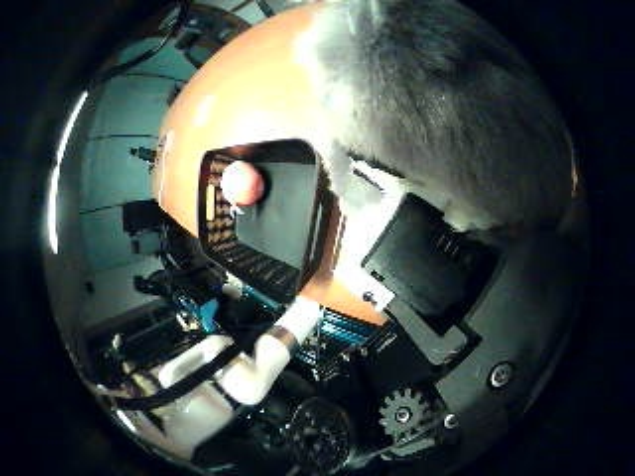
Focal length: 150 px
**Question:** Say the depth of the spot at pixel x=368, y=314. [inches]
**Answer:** About 13.3in.

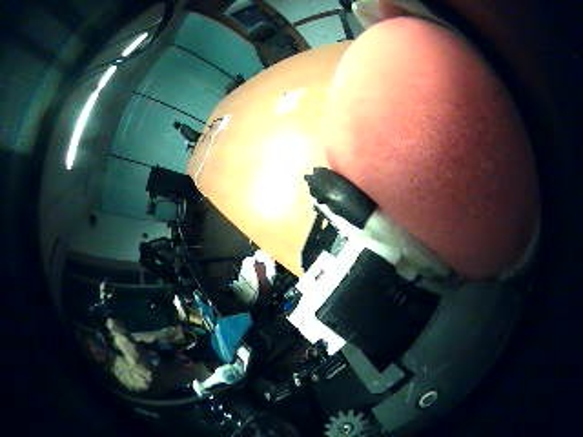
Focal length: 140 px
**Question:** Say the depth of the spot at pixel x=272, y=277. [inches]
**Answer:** About 40.9in.

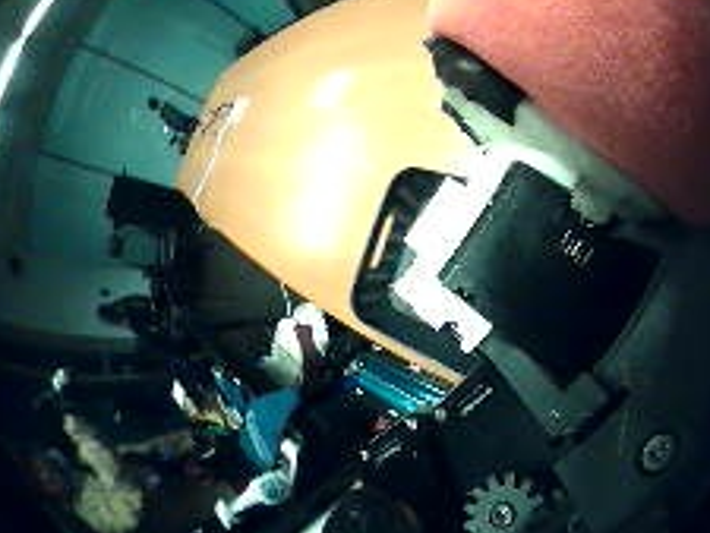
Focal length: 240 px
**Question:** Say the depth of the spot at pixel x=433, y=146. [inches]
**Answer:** About 19.6in.

